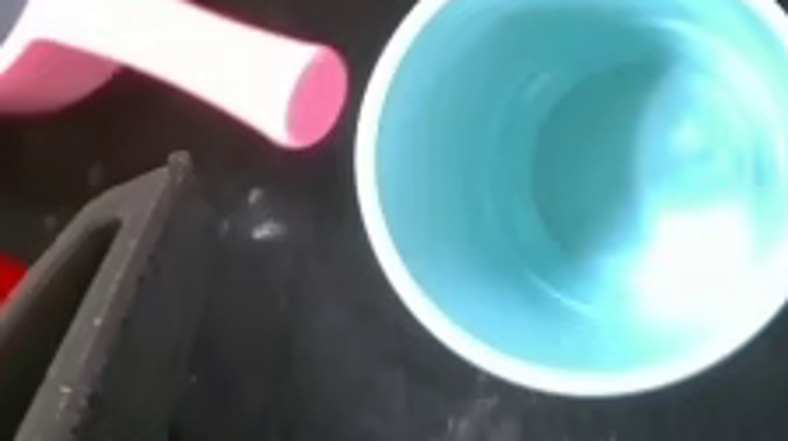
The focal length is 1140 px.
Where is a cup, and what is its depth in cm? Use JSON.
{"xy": [604, 152], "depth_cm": 27.9}
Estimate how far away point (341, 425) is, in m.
0.303
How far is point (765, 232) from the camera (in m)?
0.266
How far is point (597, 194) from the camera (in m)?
0.280
